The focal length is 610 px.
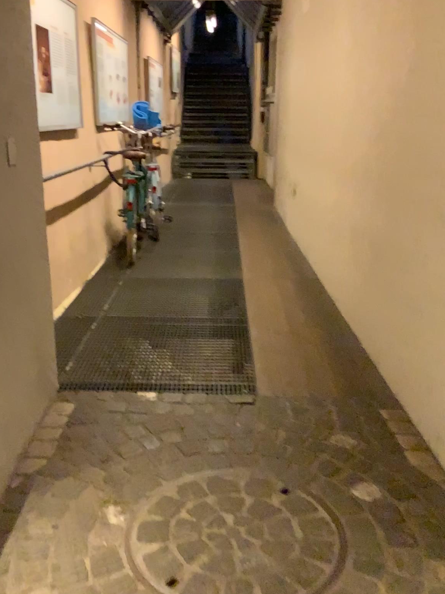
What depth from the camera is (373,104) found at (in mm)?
3313

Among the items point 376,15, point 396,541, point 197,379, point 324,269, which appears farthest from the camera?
point 324,269

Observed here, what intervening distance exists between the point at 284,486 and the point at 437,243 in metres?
1.07

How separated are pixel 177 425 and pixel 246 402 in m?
0.37

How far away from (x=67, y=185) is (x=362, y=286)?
7.07ft

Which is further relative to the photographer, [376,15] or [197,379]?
[376,15]

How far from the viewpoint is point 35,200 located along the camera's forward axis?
2.24 m

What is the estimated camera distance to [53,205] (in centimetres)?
400

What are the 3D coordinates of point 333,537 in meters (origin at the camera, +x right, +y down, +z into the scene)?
(0.33, 0.73, 1.85)

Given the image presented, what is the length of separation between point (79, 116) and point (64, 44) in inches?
24.2

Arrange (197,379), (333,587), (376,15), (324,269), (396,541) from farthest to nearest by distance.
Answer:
(324,269) > (376,15) > (197,379) > (396,541) > (333,587)

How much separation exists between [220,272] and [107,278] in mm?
901

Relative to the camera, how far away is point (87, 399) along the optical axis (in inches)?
107

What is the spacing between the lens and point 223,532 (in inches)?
73.5

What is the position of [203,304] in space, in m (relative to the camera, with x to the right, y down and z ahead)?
(-0.13, 0.05, 4.14)

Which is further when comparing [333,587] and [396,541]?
[396,541]

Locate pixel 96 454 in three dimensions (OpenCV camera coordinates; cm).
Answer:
(-47, 59, 228)

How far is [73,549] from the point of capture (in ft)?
5.83

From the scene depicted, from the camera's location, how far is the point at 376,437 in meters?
2.45

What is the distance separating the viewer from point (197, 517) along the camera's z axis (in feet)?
6.34

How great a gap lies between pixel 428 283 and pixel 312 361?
93cm

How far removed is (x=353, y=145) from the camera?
3.79 metres
